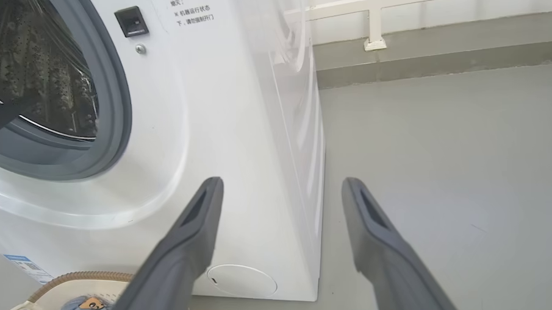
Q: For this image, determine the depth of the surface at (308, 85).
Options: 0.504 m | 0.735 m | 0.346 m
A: 0.504 m
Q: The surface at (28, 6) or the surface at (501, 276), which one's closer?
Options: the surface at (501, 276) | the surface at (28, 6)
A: the surface at (501, 276)
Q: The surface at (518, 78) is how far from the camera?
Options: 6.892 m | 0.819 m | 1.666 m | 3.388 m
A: 0.819 m
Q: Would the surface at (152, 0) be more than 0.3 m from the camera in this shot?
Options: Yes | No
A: No
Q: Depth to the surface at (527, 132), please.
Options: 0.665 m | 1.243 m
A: 0.665 m
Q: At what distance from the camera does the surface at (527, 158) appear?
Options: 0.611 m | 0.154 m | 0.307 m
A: 0.611 m
